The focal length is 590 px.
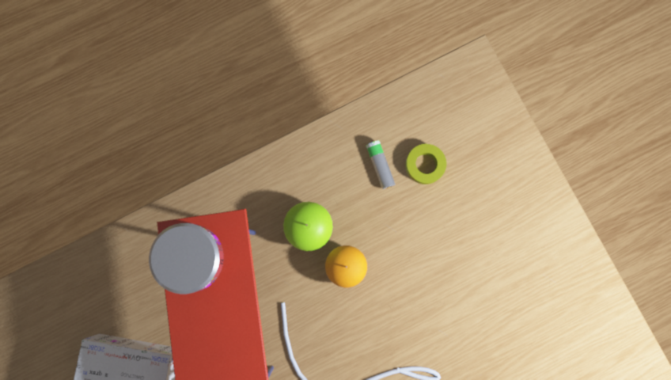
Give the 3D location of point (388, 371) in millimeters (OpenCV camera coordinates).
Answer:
(77, 261, 842)

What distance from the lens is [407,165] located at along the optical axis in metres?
0.860

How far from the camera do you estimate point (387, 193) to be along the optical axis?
0.874 metres

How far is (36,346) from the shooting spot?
85.2cm

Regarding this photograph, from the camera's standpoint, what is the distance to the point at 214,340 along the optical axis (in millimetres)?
724

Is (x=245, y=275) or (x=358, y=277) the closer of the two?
(x=245, y=275)

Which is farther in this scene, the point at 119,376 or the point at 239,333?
the point at 119,376

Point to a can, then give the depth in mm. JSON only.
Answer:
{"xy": [186, 258], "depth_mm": 700}

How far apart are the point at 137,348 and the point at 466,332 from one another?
0.464m

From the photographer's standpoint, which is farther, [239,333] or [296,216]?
[296,216]

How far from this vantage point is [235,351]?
722 mm

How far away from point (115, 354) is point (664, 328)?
1498 millimetres

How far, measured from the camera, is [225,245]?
73.7cm

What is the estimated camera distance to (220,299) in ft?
2.393

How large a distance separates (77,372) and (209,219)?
11.26 inches

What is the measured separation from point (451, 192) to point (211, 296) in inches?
14.98

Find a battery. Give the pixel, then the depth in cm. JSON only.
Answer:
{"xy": [380, 165], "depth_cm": 85.8}

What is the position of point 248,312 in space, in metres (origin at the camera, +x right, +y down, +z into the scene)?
(-0.109, 0.152, 0.728)

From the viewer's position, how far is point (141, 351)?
793 millimetres
